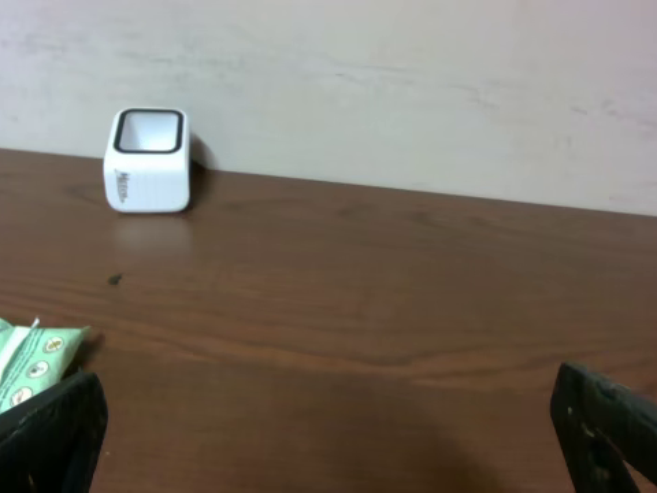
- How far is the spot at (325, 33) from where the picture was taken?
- approx. 0.507 m
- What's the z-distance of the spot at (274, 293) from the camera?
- approx. 0.396 m
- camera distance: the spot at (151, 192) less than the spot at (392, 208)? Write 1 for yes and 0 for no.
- 1
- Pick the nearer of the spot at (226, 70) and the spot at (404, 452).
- the spot at (404, 452)
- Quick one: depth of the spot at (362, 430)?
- approx. 0.285 m
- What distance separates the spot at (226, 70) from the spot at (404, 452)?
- approx. 0.461 m
